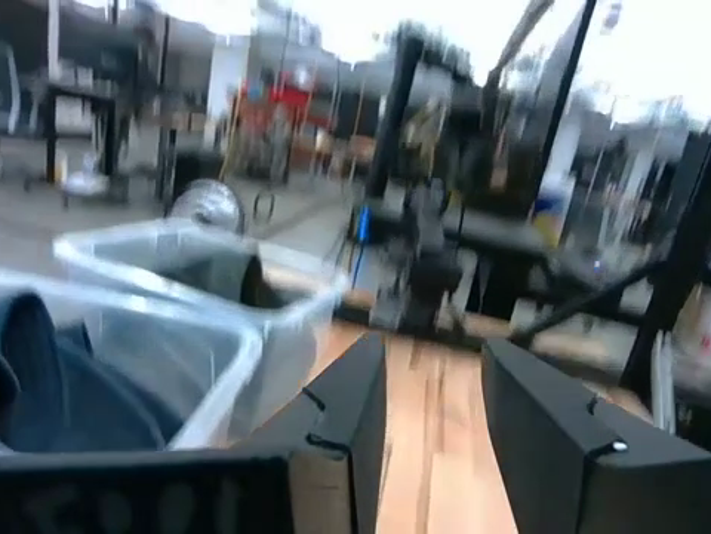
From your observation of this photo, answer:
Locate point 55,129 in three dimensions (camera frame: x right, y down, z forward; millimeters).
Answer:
(-2287, -1050, 3862)

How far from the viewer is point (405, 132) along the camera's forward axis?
1.025 m

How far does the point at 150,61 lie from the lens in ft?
12.527

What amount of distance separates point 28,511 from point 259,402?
45.4cm

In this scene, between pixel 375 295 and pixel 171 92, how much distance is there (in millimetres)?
3686

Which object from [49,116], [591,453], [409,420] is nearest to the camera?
[591,453]

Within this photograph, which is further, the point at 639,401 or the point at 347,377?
the point at 639,401

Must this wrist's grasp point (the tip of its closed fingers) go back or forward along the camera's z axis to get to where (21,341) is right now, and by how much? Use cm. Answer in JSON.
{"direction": "forward", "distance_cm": 24.7}

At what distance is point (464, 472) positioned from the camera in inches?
19.44

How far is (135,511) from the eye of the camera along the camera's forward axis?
0.038 m

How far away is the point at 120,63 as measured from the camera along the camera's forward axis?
3792 mm

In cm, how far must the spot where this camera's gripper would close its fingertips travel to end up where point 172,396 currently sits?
34.5

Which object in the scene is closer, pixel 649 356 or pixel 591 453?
pixel 591 453

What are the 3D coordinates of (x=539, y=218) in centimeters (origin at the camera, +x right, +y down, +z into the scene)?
(44.3, -11.5, 111.7)

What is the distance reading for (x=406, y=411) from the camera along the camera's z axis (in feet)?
1.897

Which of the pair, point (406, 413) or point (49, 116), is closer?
point (406, 413)

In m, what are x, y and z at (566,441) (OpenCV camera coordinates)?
(0.029, 0.024, 0.063)

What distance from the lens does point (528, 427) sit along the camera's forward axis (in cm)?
7.7

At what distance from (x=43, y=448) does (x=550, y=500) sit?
348 millimetres

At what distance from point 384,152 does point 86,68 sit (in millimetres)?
3633

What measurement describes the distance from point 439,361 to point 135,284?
0.437 meters

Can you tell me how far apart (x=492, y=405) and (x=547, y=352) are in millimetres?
724

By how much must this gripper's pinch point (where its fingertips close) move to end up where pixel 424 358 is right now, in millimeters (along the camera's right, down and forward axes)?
(86, 118, 610)

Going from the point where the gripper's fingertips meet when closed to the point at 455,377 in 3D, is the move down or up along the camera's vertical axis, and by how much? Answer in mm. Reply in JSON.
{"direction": "down", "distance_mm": 139}

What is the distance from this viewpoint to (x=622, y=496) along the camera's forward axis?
0.167 feet

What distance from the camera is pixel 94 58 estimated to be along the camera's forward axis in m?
3.755

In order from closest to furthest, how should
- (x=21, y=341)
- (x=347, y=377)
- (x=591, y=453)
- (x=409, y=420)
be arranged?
(x=591, y=453) < (x=347, y=377) < (x=21, y=341) < (x=409, y=420)
